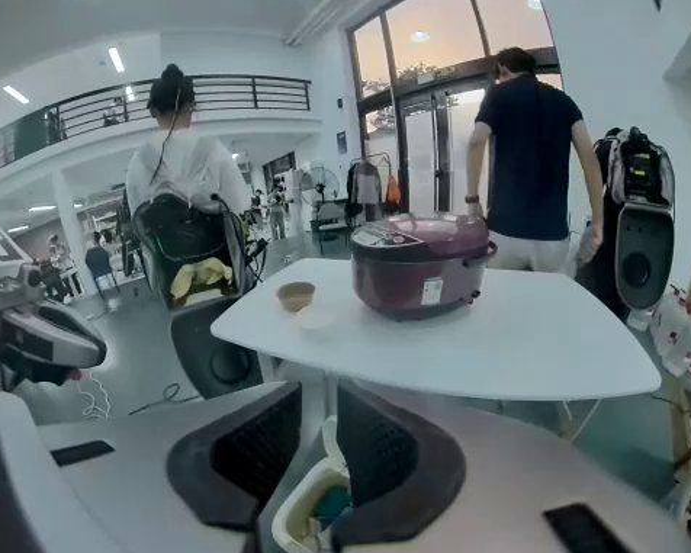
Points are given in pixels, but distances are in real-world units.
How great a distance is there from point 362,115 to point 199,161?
4.095 metres

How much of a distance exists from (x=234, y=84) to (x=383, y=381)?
16.724 feet

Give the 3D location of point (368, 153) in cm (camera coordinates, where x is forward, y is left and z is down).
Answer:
(393.7, -47.1, -238.3)

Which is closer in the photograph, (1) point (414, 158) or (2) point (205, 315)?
(2) point (205, 315)

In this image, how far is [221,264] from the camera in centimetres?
70.8

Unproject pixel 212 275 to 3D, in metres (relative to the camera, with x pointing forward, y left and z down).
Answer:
(0.712, 0.478, -0.004)

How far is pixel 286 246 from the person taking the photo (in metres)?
4.102

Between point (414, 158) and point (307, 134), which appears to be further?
point (307, 134)

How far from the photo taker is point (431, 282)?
429 millimetres

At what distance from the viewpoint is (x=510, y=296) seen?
597 mm

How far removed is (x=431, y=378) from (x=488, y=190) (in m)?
3.171

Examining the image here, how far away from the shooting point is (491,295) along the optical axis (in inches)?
24.34

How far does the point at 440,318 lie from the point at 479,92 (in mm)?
3386

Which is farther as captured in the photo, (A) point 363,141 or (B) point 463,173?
(A) point 363,141

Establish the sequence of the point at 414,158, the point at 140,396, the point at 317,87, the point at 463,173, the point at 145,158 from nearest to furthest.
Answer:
the point at 145,158, the point at 140,396, the point at 463,173, the point at 414,158, the point at 317,87

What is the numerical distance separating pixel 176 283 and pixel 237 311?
0.286 metres

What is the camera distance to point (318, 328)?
45.5 cm

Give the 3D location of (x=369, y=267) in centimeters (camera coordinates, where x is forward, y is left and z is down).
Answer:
(45.8, -5.0, -1.8)

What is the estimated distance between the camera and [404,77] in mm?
2770

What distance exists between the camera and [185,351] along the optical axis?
666mm

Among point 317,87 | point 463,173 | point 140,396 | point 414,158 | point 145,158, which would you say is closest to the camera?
point 145,158

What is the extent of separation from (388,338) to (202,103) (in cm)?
479.6

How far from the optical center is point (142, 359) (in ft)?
4.335
